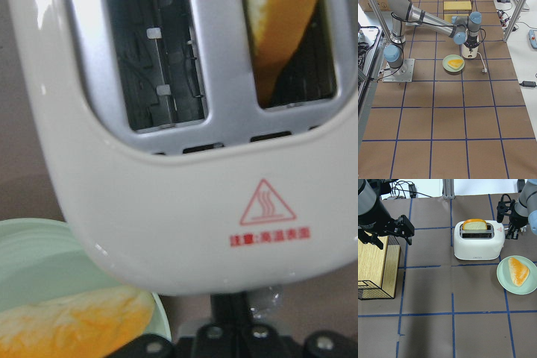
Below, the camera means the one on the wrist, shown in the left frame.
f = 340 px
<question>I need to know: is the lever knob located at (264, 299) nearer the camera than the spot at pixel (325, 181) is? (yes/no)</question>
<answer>no</answer>
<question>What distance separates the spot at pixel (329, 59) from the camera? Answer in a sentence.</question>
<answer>The depth at the spot at pixel (329, 59) is 10.1 cm.</answer>
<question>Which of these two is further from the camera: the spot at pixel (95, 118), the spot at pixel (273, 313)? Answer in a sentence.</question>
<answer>Between the spot at pixel (95, 118) and the spot at pixel (273, 313), the more distant from the lens is the spot at pixel (273, 313).</answer>
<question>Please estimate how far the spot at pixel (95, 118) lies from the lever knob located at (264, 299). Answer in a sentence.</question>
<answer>Measured point to point, the spot at pixel (95, 118) and the lever knob located at (264, 299) are 10.3 cm apart.</answer>
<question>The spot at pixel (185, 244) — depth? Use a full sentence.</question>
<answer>The distance from the camera to the spot at pixel (185, 244) comes out to 10.7 cm.</answer>
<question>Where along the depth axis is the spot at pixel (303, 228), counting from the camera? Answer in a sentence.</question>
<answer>The spot at pixel (303, 228) is at a depth of 10.2 cm.</answer>
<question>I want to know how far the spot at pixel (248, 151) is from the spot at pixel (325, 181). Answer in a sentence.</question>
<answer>The segment joining the spot at pixel (248, 151) and the spot at pixel (325, 181) has a length of 2.5 cm.</answer>
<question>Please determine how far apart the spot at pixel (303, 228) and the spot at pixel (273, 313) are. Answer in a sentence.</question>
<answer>The spot at pixel (303, 228) and the spot at pixel (273, 313) are 19.0 cm apart.</answer>
